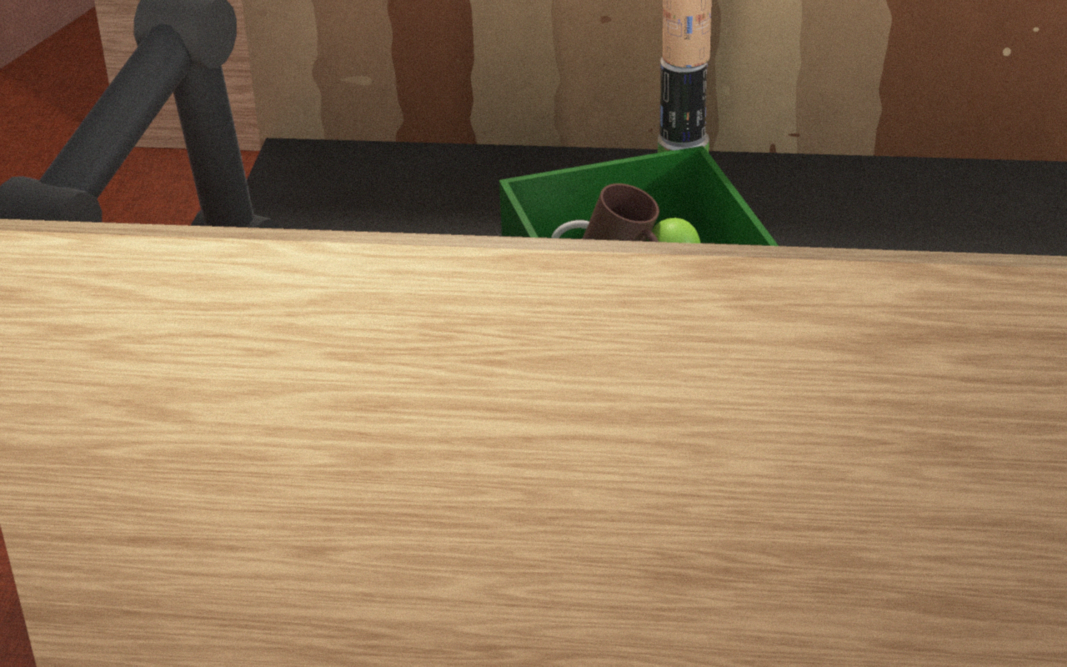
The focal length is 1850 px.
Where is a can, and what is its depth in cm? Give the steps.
Location: (683, 103)
Endpoints: (660, 100), (705, 101)
Size in pixels = √((705 - 660)² + (101 - 100)²) = 45 px
Real size ≈ 6.4 cm
Depth = focal length × real size / size in pixels = 1850 × 6.4 / 45 = 263.1 cm
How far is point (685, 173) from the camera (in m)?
2.636
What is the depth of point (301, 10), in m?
2.797
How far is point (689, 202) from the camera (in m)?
2.666
